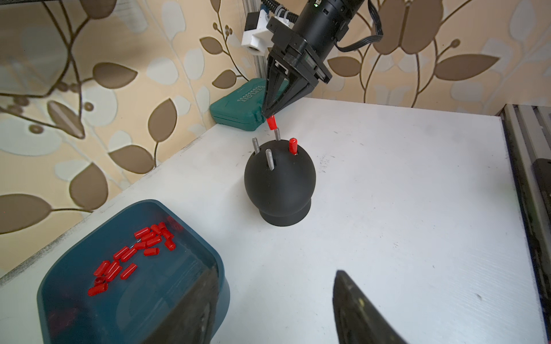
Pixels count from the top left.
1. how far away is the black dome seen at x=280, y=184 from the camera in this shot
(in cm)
Roughly 26.4 centimetres.
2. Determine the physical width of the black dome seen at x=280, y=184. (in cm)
Roughly 10.8 centimetres.
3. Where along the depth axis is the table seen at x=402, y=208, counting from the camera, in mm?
Roughly 310 millimetres.
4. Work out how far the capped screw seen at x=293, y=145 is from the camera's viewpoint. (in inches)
Roughly 10.8 inches.
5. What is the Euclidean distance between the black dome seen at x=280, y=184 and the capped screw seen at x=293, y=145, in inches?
Roughly 2.2 inches.
